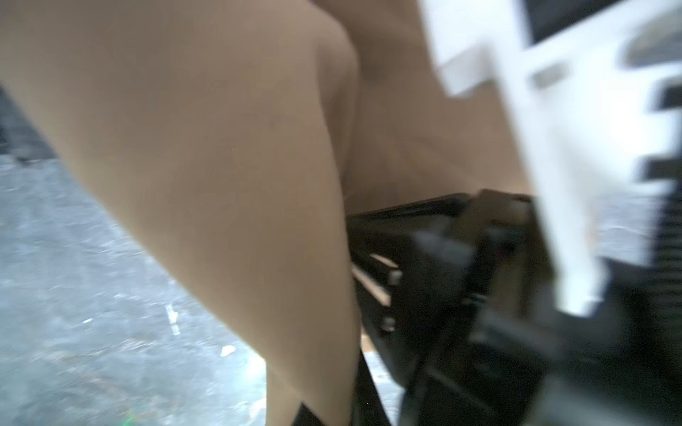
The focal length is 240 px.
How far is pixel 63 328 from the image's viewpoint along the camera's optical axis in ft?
0.563

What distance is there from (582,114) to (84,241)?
0.235 m

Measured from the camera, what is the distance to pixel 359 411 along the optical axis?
6.4 centimetres

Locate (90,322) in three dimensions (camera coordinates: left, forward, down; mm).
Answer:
(179, 171, 73)

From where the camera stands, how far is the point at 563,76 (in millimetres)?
50

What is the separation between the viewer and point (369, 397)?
0.211 feet

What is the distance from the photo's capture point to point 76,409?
204mm

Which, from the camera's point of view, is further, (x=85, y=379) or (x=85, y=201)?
(x=85, y=379)

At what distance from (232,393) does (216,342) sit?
5.4 cm

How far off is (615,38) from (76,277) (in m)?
0.262

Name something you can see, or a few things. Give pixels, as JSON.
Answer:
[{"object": "tan skirt", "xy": [221, 185]}]

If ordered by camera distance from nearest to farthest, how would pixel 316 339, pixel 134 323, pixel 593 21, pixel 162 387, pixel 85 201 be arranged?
pixel 593 21 → pixel 316 339 → pixel 85 201 → pixel 134 323 → pixel 162 387

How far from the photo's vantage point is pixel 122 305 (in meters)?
0.166

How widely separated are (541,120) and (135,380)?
0.290 metres

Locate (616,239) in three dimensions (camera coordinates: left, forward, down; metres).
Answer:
(-0.187, 0.160, 0.016)

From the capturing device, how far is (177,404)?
0.204m

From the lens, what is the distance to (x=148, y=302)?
166 millimetres

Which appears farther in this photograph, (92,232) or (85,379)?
(85,379)
